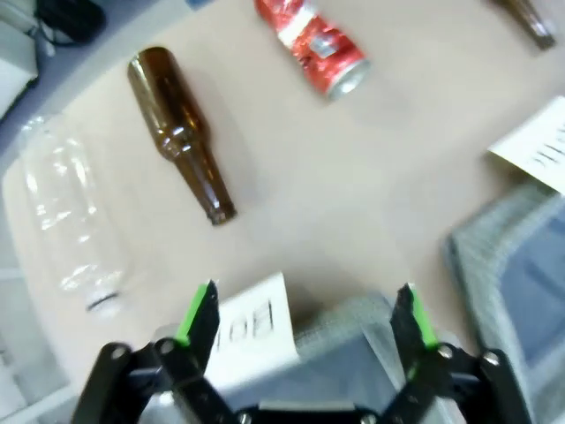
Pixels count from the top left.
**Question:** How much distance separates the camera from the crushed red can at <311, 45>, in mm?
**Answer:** About 252 mm.

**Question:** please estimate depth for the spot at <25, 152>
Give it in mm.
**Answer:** It's 333 mm away.

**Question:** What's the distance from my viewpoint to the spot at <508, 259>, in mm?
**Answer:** Close to 257 mm.

